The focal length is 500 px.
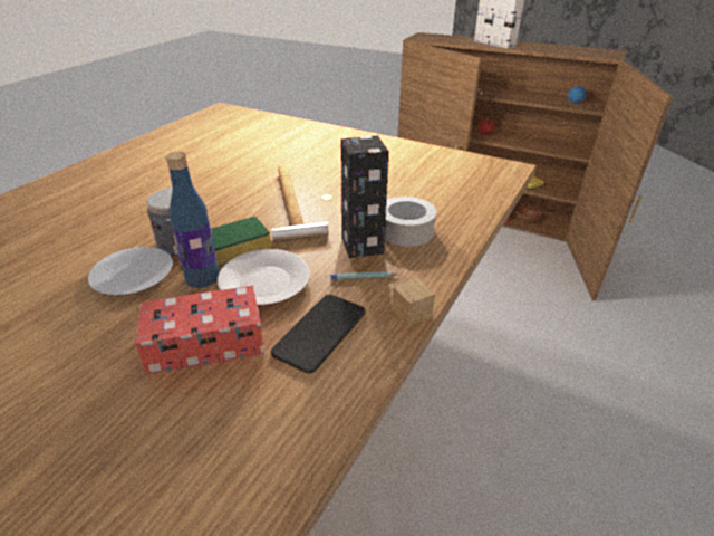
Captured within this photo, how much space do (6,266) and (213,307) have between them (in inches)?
19.01

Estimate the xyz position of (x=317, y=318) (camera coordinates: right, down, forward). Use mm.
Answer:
(-63, 80, 775)

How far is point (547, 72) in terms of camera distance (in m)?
2.133

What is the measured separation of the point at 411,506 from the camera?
1.293 metres

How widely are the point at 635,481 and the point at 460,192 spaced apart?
92.8cm

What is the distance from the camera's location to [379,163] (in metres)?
0.824

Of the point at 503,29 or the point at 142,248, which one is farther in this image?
the point at 503,29

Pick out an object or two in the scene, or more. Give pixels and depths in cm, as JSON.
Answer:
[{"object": "box", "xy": [199, 329], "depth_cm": 67.4}, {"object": "block", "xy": [413, 302], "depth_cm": 75.2}, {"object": "plate", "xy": [129, 270], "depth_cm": 87.9}]

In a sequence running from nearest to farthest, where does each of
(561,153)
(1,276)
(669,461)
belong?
(1,276) < (669,461) < (561,153)

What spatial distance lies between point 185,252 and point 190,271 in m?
0.039

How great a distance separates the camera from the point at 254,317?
69.6 cm

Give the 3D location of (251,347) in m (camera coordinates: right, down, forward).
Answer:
(-0.153, 0.115, 0.709)

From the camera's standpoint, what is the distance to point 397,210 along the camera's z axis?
1.014 metres

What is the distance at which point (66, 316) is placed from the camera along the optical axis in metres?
0.783

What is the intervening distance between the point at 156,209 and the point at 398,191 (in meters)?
0.532

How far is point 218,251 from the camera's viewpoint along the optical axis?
88.4 cm

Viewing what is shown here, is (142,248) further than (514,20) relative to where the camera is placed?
No

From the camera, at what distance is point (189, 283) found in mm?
846
